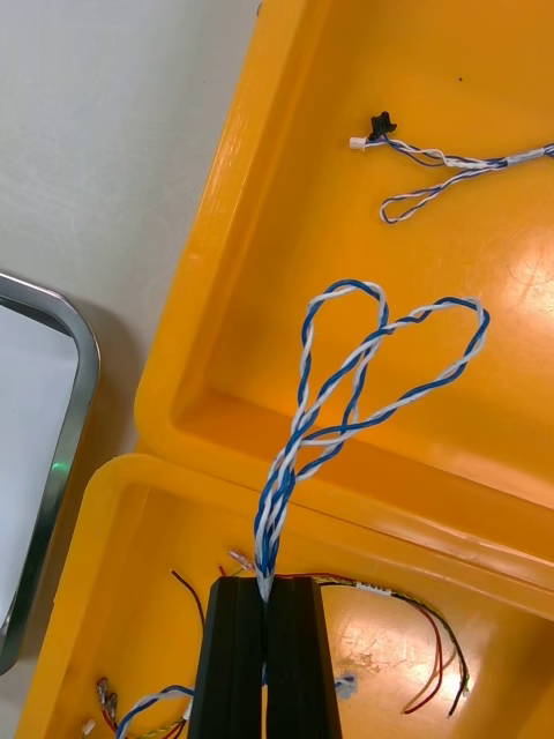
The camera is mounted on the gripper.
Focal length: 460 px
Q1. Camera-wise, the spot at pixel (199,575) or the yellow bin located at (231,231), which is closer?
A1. The yellow bin located at (231,231).

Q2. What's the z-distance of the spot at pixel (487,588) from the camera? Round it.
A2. 9 inches.

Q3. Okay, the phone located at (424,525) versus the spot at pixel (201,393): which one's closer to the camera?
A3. Can't see any phone.

